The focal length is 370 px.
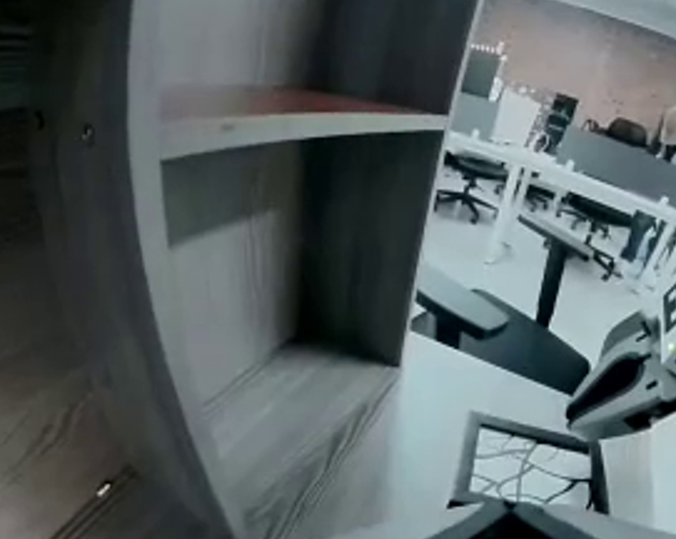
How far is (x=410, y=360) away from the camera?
455 millimetres

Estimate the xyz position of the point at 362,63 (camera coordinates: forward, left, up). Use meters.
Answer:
(0.341, -0.012, 0.188)

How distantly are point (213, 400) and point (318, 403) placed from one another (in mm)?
108

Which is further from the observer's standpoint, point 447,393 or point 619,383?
point 447,393

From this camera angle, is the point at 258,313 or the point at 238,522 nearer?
the point at 238,522

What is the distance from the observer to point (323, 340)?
48.9 cm

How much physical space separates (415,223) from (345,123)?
16.9 cm

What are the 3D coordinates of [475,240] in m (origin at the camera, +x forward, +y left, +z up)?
(2.898, -1.069, 0.250)

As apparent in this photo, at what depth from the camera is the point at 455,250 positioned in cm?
268.3

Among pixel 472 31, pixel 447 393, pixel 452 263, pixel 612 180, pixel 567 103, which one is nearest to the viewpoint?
pixel 472 31

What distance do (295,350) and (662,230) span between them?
2908mm

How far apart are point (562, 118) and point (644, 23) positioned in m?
1.572

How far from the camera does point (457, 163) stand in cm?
314.0

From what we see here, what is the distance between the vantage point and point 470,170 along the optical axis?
10.181 ft

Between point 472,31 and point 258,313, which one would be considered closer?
point 472,31

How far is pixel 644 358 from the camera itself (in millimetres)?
237

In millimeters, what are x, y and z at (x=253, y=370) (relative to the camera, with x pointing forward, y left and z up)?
(438, 98, -110)

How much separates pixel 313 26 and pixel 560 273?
93.6cm

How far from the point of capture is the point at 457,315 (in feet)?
1.764

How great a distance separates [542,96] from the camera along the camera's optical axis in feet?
7.077

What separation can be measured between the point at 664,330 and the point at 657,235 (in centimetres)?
292.1

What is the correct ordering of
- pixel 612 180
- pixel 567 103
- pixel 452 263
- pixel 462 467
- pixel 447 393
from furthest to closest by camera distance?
pixel 567 103, pixel 452 263, pixel 612 180, pixel 447 393, pixel 462 467

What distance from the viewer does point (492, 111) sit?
217.3cm
